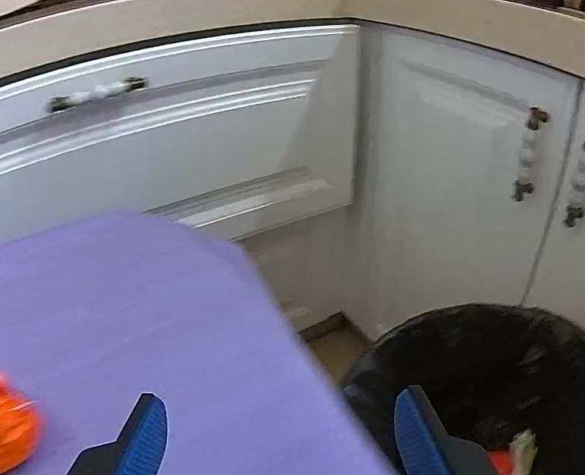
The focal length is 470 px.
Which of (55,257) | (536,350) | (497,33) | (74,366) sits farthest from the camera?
(497,33)

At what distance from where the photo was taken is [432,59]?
0.593 m

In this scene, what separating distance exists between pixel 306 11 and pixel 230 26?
121 millimetres

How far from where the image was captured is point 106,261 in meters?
0.322

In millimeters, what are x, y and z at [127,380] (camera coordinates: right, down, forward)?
(-87, 74, 226)

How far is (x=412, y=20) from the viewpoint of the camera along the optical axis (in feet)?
1.886

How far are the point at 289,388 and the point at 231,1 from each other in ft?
1.738

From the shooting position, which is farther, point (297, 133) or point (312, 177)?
point (312, 177)

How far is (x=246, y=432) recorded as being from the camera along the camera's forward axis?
0.200 m

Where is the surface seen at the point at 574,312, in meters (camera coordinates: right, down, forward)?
(0.357, 0.085, 0.504)

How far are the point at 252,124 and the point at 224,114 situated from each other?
0.154 feet

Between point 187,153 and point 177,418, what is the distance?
457 millimetres

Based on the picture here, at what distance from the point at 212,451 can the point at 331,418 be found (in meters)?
0.058

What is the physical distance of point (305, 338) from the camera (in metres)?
1.011

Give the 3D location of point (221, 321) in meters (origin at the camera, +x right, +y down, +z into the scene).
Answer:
(-0.042, 0.049, 0.267)

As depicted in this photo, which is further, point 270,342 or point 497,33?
point 497,33

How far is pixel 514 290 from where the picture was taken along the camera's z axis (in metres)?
0.592

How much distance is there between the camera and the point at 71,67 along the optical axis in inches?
18.84

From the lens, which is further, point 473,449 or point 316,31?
point 316,31

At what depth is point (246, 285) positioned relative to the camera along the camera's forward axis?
30.7cm

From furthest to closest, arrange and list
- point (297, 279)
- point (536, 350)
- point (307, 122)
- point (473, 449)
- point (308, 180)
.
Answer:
point (297, 279)
point (308, 180)
point (307, 122)
point (536, 350)
point (473, 449)

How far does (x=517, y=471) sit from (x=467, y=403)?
8.4 centimetres

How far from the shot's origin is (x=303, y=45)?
2.042 feet
